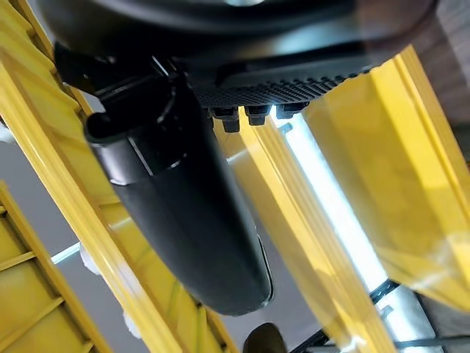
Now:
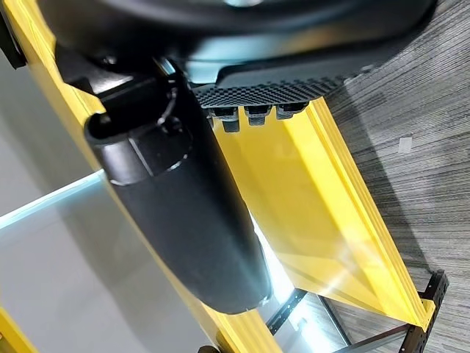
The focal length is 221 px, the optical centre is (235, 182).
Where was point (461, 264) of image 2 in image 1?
out of view
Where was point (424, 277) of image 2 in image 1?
out of view
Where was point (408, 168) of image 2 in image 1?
out of view
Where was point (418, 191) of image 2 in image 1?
out of view
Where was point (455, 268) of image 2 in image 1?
out of view
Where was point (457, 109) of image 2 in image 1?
out of view
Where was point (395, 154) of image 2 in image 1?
out of view
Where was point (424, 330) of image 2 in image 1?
out of view
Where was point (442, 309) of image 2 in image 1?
out of view
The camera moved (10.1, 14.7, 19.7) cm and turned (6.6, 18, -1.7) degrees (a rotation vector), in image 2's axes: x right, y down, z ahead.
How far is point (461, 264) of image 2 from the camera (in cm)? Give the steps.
Same point in image 1: out of view, so can't triangulate
Estimated depth ≈ 62.3 cm
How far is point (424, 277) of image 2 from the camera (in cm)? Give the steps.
Same point in image 1: out of view, so can't triangulate
Estimated depth ≈ 72.0 cm
